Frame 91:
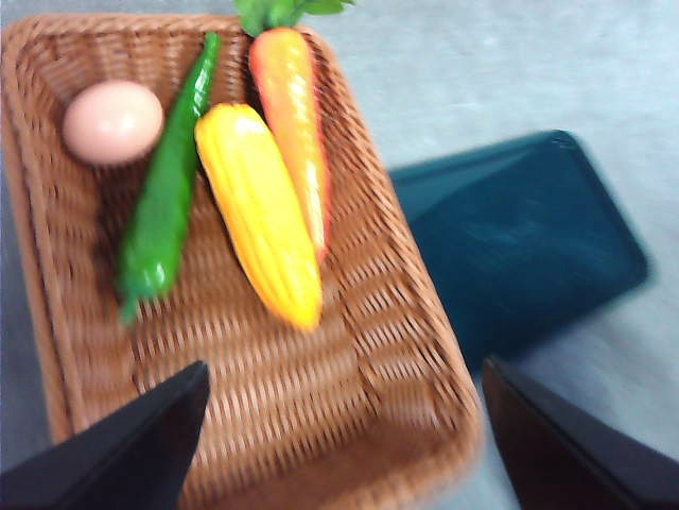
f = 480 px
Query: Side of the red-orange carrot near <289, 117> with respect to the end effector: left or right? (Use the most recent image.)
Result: Left.
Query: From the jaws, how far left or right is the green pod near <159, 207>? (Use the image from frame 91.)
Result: Left by 10.6cm.
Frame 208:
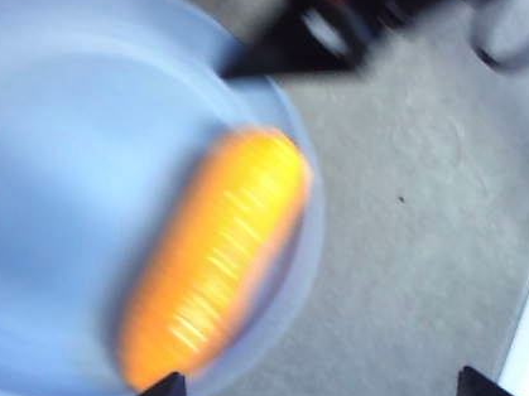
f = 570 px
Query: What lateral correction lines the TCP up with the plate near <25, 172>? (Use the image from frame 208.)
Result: Left by 14.7cm.
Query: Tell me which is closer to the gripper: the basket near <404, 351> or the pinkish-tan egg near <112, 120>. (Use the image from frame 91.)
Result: The basket.
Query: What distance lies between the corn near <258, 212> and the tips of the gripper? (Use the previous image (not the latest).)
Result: Around 16.8cm.
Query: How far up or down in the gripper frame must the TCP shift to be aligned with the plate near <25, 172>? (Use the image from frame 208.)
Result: Up by 0.7cm.
